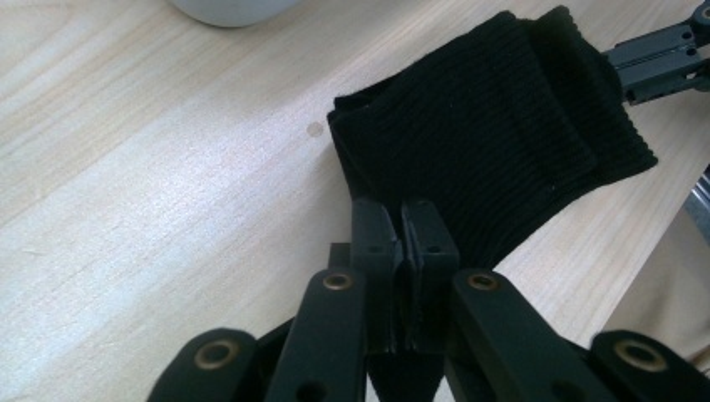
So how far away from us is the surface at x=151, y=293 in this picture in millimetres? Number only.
122
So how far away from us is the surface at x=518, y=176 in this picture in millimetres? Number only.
137
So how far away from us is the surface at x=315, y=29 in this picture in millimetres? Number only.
149
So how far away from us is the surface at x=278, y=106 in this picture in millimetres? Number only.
141
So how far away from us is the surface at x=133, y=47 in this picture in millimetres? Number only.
130
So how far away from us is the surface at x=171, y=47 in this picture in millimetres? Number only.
134
